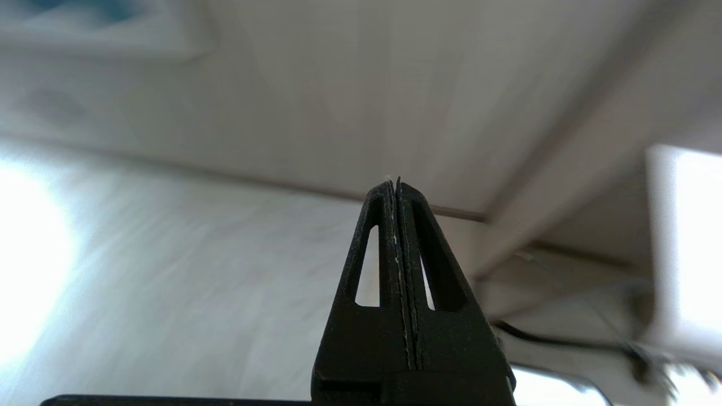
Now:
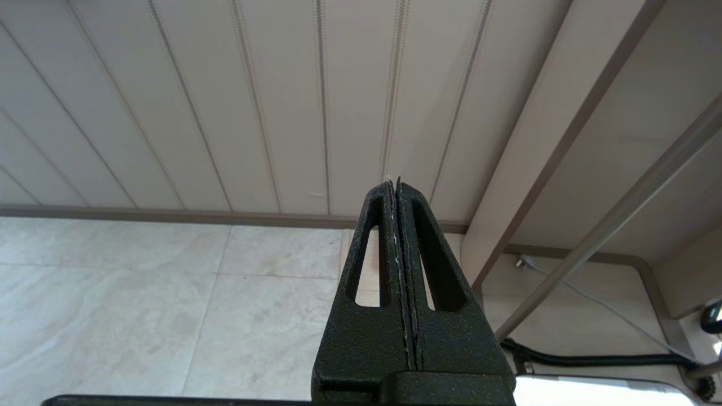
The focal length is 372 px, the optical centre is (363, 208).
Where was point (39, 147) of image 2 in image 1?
[153, 133]
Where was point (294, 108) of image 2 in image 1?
[349, 133]
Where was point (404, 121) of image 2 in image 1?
[438, 150]
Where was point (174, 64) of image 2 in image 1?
[257, 100]
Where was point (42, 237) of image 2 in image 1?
[152, 187]
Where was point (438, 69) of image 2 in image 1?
[469, 125]
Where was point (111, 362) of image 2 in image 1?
[209, 291]
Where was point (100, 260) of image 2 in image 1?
[195, 212]
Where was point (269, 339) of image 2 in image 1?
[317, 290]
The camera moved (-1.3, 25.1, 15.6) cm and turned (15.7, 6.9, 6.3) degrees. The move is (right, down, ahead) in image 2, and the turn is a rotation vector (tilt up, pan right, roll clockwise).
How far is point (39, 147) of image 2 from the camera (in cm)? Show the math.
Match in image 1: (153, 133)
Lens distortion: small
With the camera's turn undone = (153, 133) rotated by (-15.7, -6.9, -6.3) degrees = (90, 262)
Disparity in y = 262 - 147 = 115 px
Pixels from centre = 262 - 208 = 54 px
Depth = (focal length * move down - pixels from centre * move ahead) / disparity = (372 * 25.1 - 54 * 15.6) / 115 = (9337.2 - 842.4) / 115 = 8494.8 / 115 = 73.9 cm
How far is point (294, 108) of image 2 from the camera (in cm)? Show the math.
Match in image 1: (349, 133)
Lens distortion: small
With the camera's turn undone = (349, 133) rotated by (-15.7, -6.9, -6.3) degrees = (302, 240)
Disparity in y = 240 - 108 = 132 px
Pixels from centre = 240 - 208 = 32 px
Depth = (focal length * move down - pixels from centre * move ahead) / disparity = (372 * 25.1 - 32 * 15.6) / 132 = (9337.2 - 499.2) / 132 = 8838 / 132 = 67.0 cm
